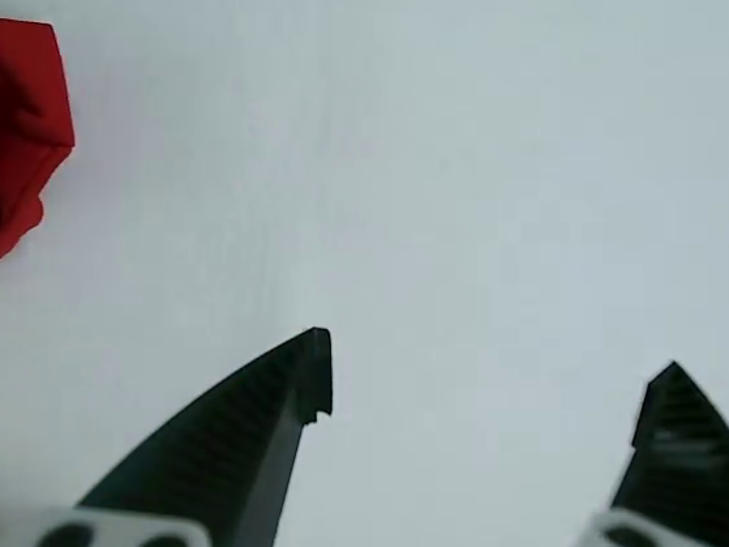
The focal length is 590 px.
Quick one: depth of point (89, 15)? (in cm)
25.2 cm.
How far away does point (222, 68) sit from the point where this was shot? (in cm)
26.6 cm.
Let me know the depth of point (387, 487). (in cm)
29.8 cm.
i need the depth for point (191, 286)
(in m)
0.268 m.
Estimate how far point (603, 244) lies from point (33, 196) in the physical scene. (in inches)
10.7 in.
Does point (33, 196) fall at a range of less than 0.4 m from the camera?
Yes.
